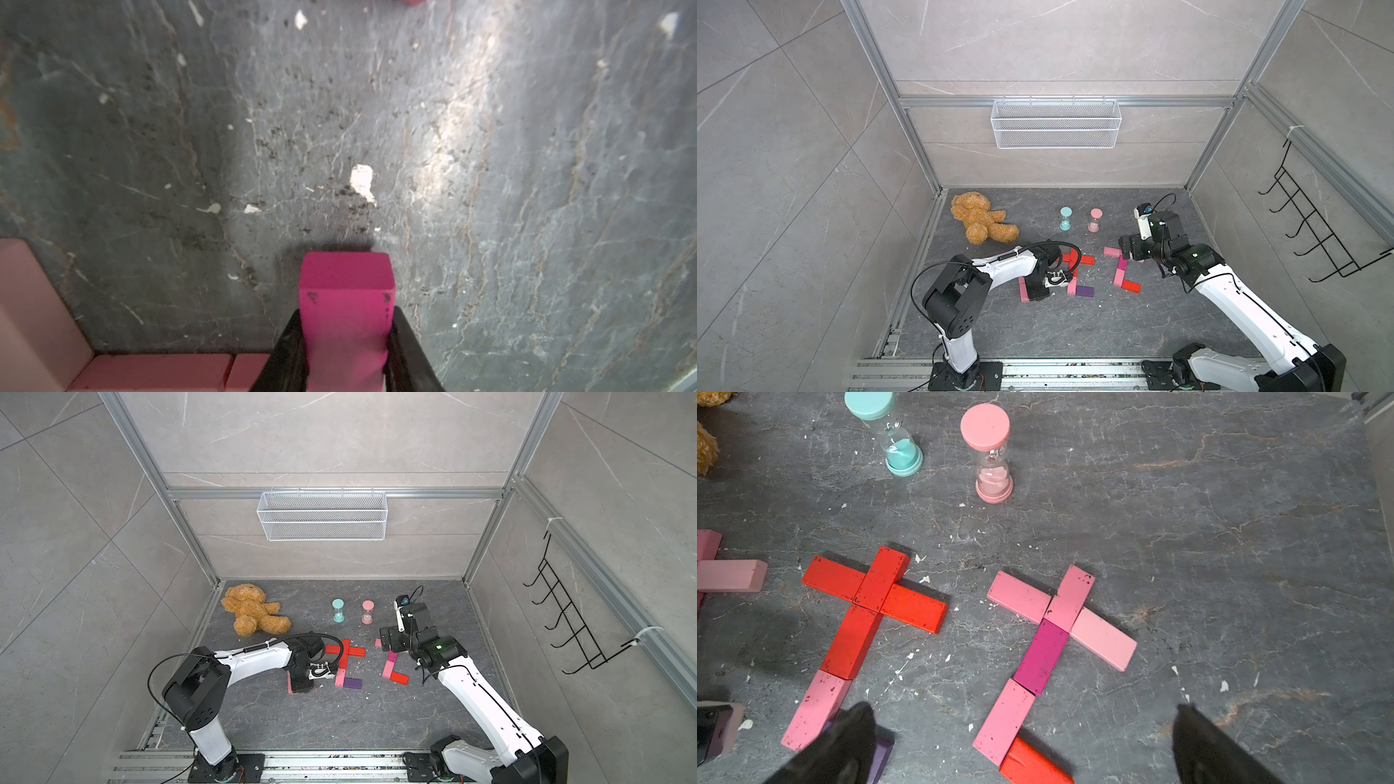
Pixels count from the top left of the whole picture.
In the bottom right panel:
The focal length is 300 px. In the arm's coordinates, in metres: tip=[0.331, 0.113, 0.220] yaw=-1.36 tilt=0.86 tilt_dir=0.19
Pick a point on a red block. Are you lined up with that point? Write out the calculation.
Red block: at (1037, 775)
Where the gripper would land if it went straight down: (1026, 693)
Gap right in the picture ≈ 0.010 m
Gap up in the picture ≈ -0.058 m
Picture right, in the arm's axes = (cos(yaw), sin(yaw)) = (cos(-1.36), sin(-1.36)) = (0.209, -0.978)
Picture up, in the arm's axes = (-sin(yaw), cos(yaw)) = (0.978, 0.209)
Move = gap right × picture right + gap up × picture up = 0.010 × (0.209, -0.978) + (-0.058) × (0.978, 0.209) = (-0.055, -0.022) m
New position = tip + move = (0.331, 0.113) + (-0.055, -0.022) = (0.276, 0.091) m
Length of the move = √((-0.055)² + (-0.022)²) = 0.059 m
Lined up (within 0.02 m)? 0.059 ≥ 0.02, so no
